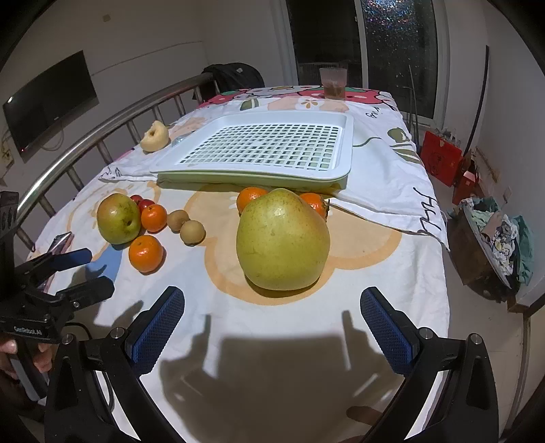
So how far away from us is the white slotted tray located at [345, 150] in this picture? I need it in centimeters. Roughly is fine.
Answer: I'd say 24 centimeters.
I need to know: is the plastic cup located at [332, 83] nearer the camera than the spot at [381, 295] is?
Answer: No.
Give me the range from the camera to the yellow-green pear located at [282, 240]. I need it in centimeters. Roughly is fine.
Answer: About 13 centimeters.
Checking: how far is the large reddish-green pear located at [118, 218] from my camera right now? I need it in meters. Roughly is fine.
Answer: The camera is 0.20 meters from the large reddish-green pear located at [118, 218].
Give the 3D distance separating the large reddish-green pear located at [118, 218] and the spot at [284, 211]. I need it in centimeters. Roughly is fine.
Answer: About 20 centimeters apart.
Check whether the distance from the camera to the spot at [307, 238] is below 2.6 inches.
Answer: No.
